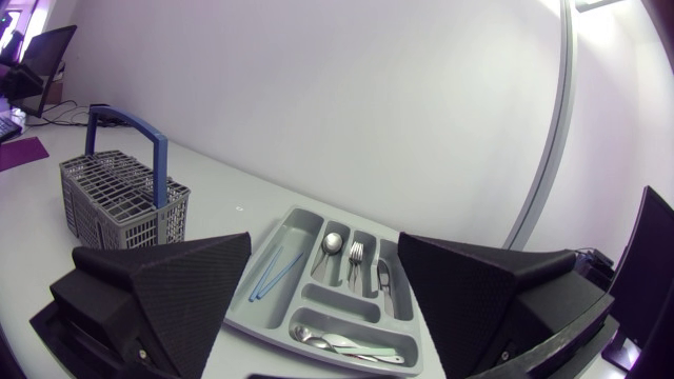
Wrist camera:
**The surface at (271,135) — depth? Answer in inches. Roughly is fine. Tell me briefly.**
The distance between the lens and the surface at (271,135) is 32 in.

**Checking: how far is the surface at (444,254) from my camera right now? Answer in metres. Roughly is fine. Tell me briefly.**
The depth of the surface at (444,254) is 0.07 m.

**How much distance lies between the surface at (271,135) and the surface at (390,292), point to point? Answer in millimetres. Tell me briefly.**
Taking depth into account, the surface at (271,135) and the surface at (390,292) are 618 mm apart.

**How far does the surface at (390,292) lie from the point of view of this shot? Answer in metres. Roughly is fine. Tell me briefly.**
From the lens, the surface at (390,292) is about 0.43 m away.

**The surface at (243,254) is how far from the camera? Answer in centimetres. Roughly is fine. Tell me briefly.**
The surface at (243,254) lies at roughly 9 cm from the camera.

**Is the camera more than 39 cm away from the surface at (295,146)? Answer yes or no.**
yes

